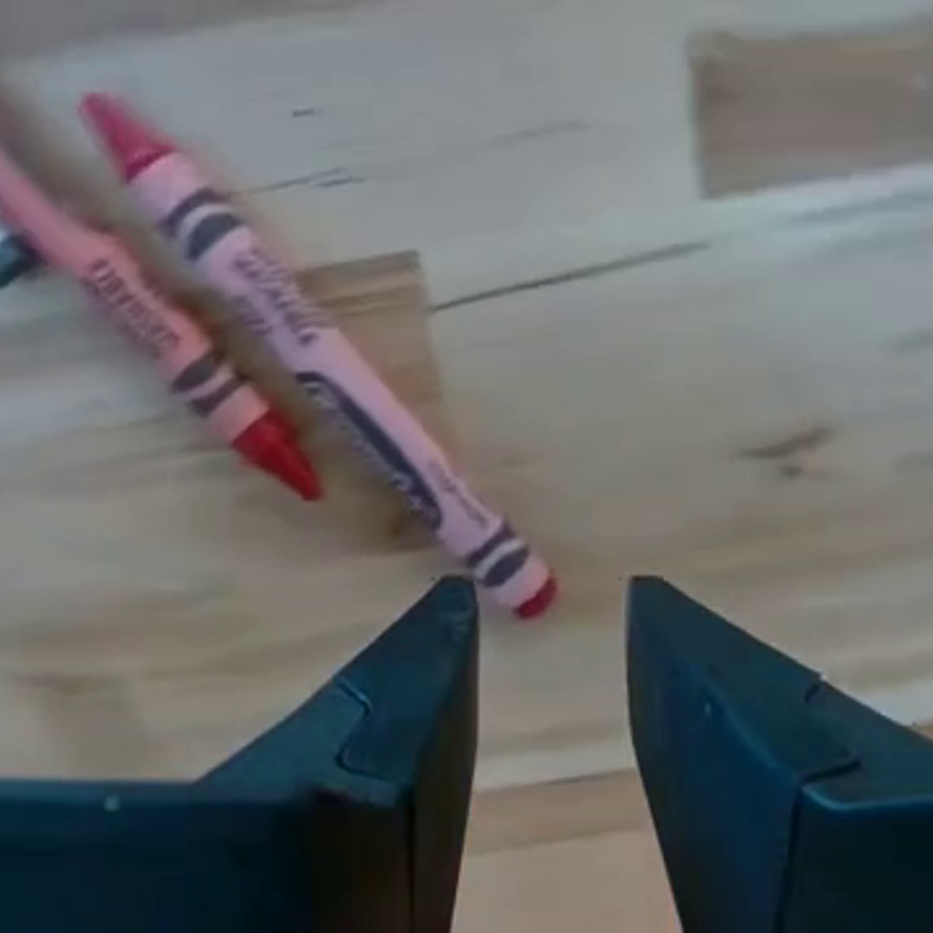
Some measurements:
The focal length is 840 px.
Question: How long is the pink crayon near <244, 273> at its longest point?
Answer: It comes to about 3.7 inches.

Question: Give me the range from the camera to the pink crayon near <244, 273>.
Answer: Around 4.6 inches.

